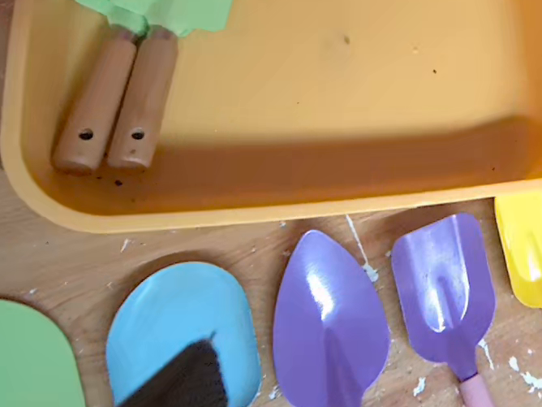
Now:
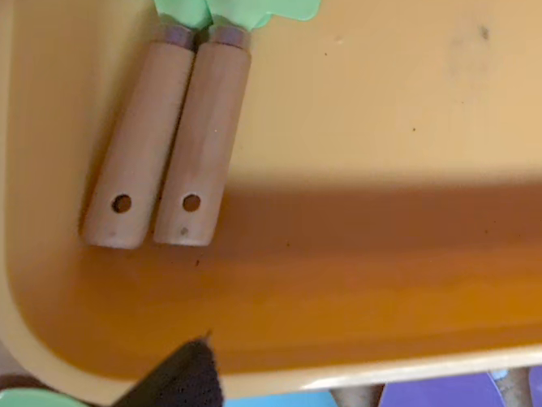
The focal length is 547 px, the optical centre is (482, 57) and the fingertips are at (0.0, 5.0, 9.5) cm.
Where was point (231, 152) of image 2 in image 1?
[164, 110]
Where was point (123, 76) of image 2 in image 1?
[85, 61]
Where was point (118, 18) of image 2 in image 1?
[80, 26]
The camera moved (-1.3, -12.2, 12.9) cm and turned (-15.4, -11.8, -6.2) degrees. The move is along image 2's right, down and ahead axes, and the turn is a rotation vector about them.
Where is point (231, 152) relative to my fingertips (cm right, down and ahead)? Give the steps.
Match in image 1: (164, 110)
Lens distortion: small
Without the rotation = (164, 110) rotated by (15.4, 11.8, 6.2) degrees = (301, -63)
Disparity in y = -63 − 152 = -215 px
Pixels from centre = -63 − 57 = -120 px
Depth = (focal length × move down − pixels from centre × move ahead) ÷ disparity = (547 × (-12.2) − (-120) × 12.9) ÷ (-215) = (-6673.4 − (-1548)) ÷ (-215) = -5125.4 ÷ (-215) = 23.8 cm
Right of the camera ≈ -11.0 cm
Down from the camera ≈ 3.9 cm
From the fingertips = (right, down, depth) − fingertips = (-11.0, 3.9, 23.8) − (0.0, 5.0, 9.5) = (-11.0, -1.1, 14.3) cm
If I closed now, would that point be between the fingertips? no
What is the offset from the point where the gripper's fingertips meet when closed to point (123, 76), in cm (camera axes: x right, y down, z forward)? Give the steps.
Match in image 1: (85, 61)
Lens distortion: small
Without the rotation = (85, 61) rotated by (15.4, 11.8, 6.2) degrees = (234, -116)
Disparity in y = -116 − 76 = -192 px
Pixels from centre = -116 − 57 = -173 px
Depth = (focal length × move down − pixels from centre × move ahead) ÷ disparity = (547 × (-12.2) − (-173) × 12.9) ÷ (-192) = (-6673.4 − (-2231.7)) ÷ (-192) = -4441.7 ÷ (-192) = 23.1 cm
Right of the camera = (x − centre x) × depth ÷ focal length = (123 − 482) × 23.1 ÷ 547 = -15.2 cm
Down from the camera = (y − centre y) × depth ÷ focal length = (76 − 57) × 23.1 ÷ 547 = 0.8 cm
From the fingertips = (right, down, depth) − fingertips = (-15.2, 0.8, 23.1) − (0.0, 5.0, 9.5) = (-15.2, -4.2, 13.6) cm
If I closed now, would that point be between the fingertips? no
